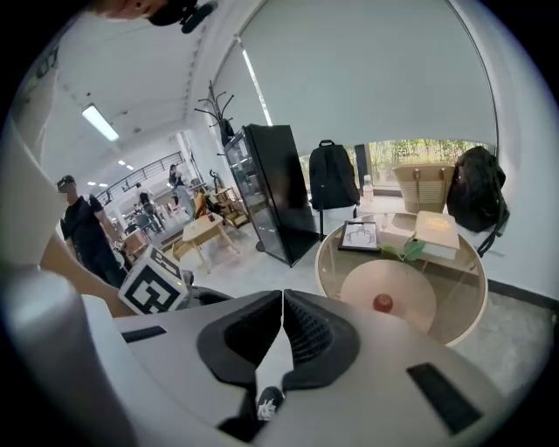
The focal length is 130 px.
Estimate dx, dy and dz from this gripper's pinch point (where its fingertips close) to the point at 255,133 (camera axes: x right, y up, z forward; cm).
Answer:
(-16.0, 63.9, 62.4)

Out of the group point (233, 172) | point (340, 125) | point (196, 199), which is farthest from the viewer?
point (196, 199)

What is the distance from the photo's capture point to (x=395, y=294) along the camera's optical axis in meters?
0.414

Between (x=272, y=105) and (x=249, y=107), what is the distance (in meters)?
0.468

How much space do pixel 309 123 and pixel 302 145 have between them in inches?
8.64

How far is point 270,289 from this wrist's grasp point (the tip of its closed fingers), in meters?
1.011

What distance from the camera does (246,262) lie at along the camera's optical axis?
142.9 cm

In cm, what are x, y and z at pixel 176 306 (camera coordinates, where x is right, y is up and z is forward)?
(-12.9, -9.9, 12.1)

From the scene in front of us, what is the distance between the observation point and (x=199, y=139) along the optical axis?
2739mm

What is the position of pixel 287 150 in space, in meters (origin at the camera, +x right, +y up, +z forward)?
(0.046, 0.570, 0.925)

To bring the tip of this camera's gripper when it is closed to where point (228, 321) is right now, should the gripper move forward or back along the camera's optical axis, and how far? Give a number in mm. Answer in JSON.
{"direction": "back", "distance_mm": 49}

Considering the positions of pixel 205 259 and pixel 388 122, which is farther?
pixel 205 259

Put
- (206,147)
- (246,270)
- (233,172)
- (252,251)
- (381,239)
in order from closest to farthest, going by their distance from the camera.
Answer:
(381,239)
(233,172)
(246,270)
(252,251)
(206,147)

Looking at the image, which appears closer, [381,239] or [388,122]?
[381,239]

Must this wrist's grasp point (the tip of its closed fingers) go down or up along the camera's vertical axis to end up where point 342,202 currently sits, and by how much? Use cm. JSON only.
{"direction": "up", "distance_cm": 21.9}

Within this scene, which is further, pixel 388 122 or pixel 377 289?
pixel 388 122

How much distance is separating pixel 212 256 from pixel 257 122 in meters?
1.930

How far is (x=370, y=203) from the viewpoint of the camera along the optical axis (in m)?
0.842

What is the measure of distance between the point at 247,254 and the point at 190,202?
9.928ft

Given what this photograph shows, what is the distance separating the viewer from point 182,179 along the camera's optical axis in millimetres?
3327

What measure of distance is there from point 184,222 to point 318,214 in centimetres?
410.2

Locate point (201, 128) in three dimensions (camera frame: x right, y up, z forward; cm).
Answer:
(-192.1, 230.8, 244.5)

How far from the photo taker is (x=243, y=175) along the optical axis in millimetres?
957

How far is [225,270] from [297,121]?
1.735m

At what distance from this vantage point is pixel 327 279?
39.6 cm

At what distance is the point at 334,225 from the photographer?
1.092 m

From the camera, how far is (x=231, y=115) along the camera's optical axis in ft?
5.460
